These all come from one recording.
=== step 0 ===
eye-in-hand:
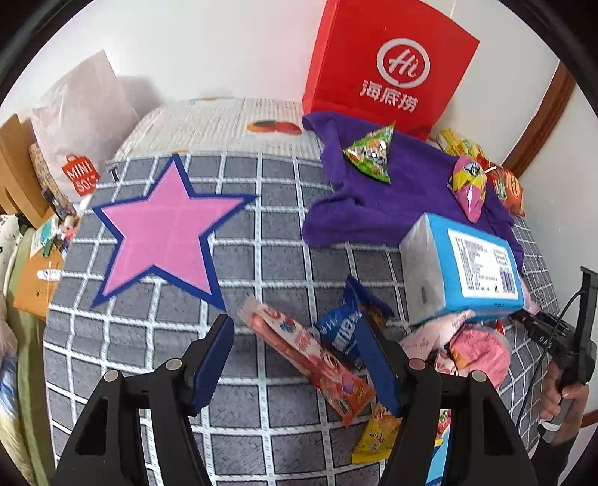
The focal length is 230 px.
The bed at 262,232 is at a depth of eight inches.
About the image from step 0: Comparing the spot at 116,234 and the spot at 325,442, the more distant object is the spot at 116,234.
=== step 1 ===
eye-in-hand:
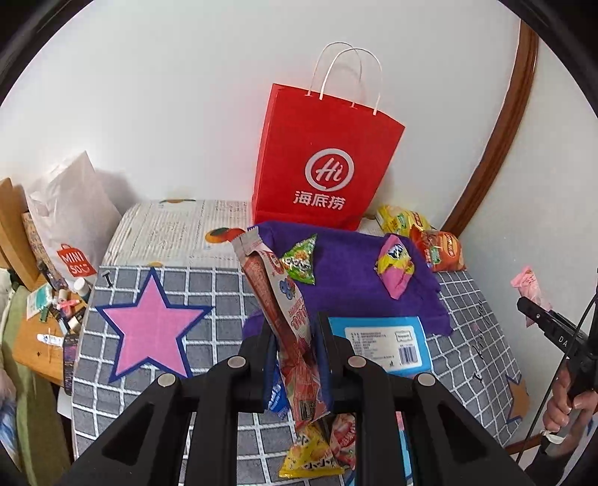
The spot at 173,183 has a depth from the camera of seventeen inches.
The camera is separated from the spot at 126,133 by thirteen inches.
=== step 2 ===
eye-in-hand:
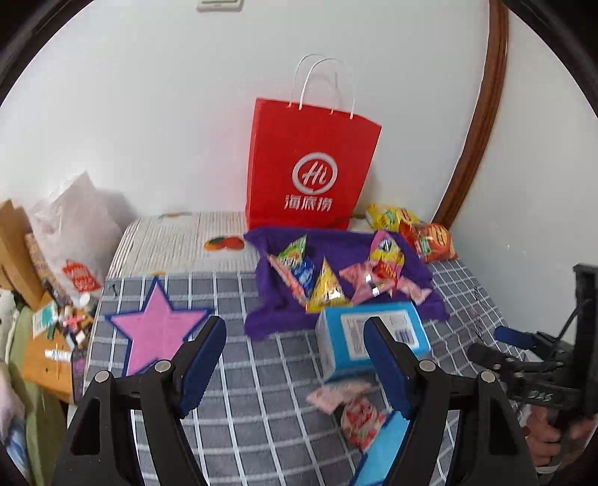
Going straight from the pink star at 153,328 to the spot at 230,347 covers five inches.
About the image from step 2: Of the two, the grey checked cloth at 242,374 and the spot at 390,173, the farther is the spot at 390,173.
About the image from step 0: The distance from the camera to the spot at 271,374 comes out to six inches.
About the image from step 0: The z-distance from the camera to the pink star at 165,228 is eight inches.
